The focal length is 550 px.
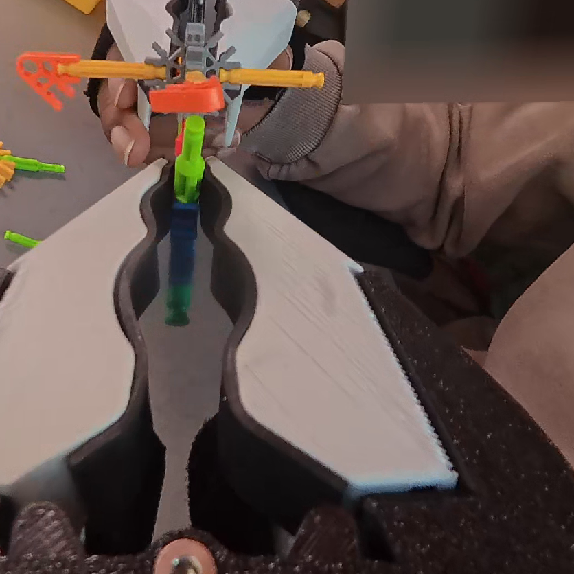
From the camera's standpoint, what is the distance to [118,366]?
0.253ft

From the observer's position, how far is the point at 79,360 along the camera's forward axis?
0.077m

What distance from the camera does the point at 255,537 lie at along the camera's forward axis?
0.660 feet

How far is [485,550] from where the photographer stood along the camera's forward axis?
0.066 meters

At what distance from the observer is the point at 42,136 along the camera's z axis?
10.92 inches

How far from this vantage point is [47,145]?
0.902ft

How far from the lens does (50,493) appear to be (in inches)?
2.50
